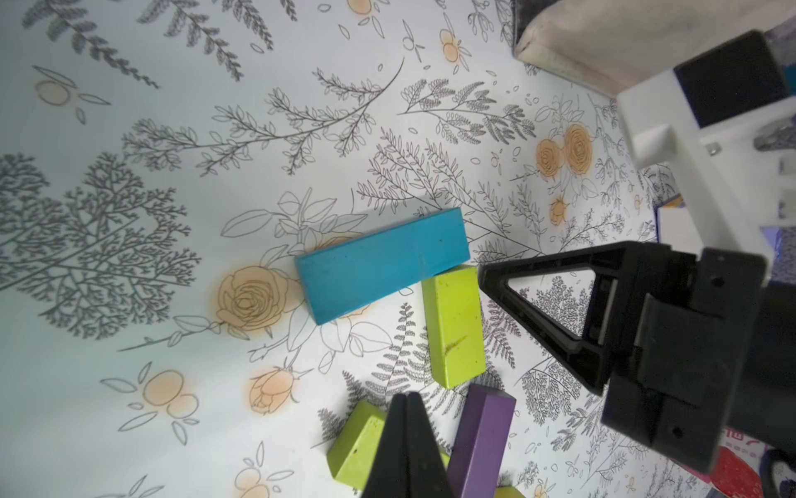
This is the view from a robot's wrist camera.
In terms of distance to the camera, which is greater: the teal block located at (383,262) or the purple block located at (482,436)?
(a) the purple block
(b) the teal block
(a) the purple block
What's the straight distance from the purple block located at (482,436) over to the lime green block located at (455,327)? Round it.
3 in
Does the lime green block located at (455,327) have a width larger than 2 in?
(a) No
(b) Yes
(a) No
